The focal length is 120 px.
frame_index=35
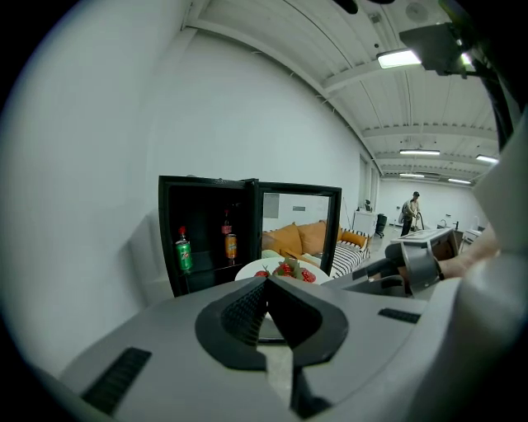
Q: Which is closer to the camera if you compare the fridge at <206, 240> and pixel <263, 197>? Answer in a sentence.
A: Comparing the fridge at <206, 240> with pixel <263, 197>, the nearer to the camera is pixel <263, 197>.
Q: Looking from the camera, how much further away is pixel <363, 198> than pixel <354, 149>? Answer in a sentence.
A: Along the optical axis, pixel <363, 198> is offset behind pixel <354, 149> by 79.7 cm.
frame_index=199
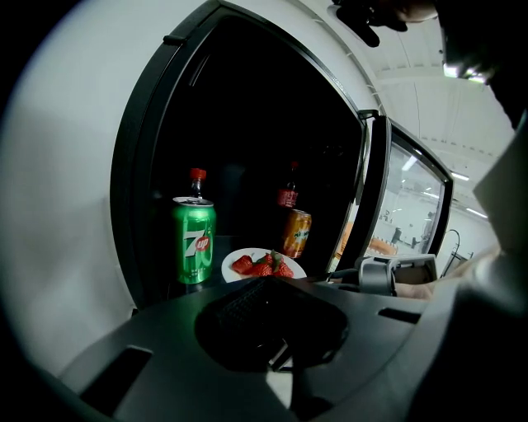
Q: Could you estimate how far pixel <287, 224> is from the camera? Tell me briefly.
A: The z-distance from the camera to pixel <287, 224> is 28.2 cm.
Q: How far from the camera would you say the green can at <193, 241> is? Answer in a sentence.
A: The camera is separated from the green can at <193, 241> by 13.0 cm.
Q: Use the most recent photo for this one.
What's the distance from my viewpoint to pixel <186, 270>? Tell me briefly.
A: The distance between the lens and pixel <186, 270> is 13.5 cm.
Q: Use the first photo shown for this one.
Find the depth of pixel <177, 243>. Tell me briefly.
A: Pixel <177, 243> is at a depth of 44.3 cm.
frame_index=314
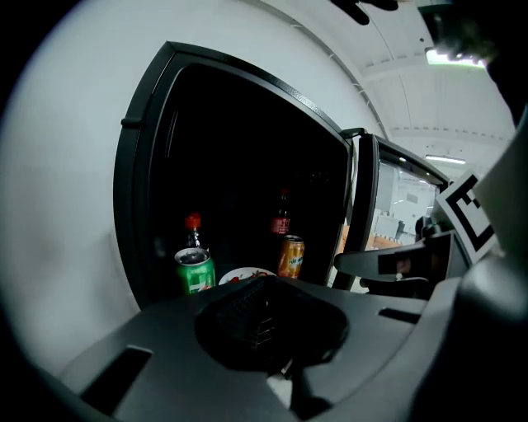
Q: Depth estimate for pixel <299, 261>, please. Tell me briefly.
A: The camera is separated from pixel <299, 261> by 29.3 cm.
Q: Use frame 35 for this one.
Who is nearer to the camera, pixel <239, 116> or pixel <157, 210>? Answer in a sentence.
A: Between pixel <157, 210> and pixel <239, 116>, the nearer to the camera turns out to be pixel <157, 210>.
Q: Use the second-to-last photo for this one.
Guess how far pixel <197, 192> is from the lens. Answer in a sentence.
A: Relative to the camera, pixel <197, 192> sits at a depth of 19.3 cm.
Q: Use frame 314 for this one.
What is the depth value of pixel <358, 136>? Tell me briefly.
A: The image puts pixel <358, 136> at a depth of 21.3 cm.
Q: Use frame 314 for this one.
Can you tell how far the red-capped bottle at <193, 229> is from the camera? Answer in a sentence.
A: The z-distance from the camera to the red-capped bottle at <193, 229> is 21.1 cm.
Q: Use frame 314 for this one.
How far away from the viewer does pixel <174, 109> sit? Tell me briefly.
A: The z-distance from the camera to pixel <174, 109> is 9.4 cm.
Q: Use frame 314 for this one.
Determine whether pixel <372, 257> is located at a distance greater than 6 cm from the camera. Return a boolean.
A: true
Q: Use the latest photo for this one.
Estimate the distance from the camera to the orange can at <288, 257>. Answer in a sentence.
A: The orange can at <288, 257> has a depth from the camera of 28.7 cm.
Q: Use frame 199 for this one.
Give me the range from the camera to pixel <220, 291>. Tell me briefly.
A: The z-distance from the camera to pixel <220, 291> is 7.2 cm.
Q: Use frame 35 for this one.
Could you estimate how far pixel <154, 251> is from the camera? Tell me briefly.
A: By my estimate, pixel <154, 251> is 69.8 cm from the camera.
